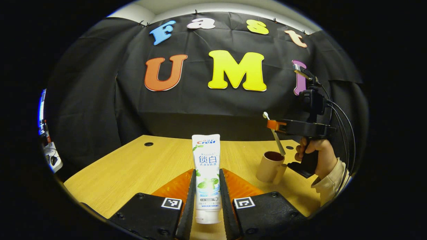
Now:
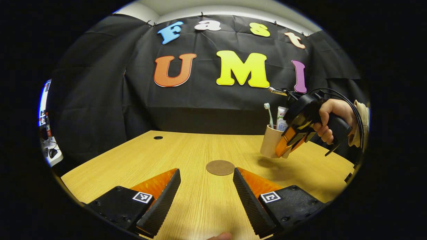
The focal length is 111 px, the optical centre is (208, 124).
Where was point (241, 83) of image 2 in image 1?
[235, 86]
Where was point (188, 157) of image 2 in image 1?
[174, 168]
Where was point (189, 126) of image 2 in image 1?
[181, 132]
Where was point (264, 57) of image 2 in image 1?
[262, 57]
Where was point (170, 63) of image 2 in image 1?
[160, 65]
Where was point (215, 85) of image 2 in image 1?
[207, 88]
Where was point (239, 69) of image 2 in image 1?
[233, 70]
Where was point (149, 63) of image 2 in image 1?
[140, 66]
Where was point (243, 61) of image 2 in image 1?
[237, 62]
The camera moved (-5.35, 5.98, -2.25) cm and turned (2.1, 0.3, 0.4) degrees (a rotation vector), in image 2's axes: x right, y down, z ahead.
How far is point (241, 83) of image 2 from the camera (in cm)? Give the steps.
In image 1: (235, 86)
Lens distortion: too large to triangulate
Estimated depth ≈ 59.9 cm
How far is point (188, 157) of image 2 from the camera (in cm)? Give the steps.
In image 1: (174, 168)
Lens distortion: too large to triangulate
Estimated depth ≈ 36.9 cm
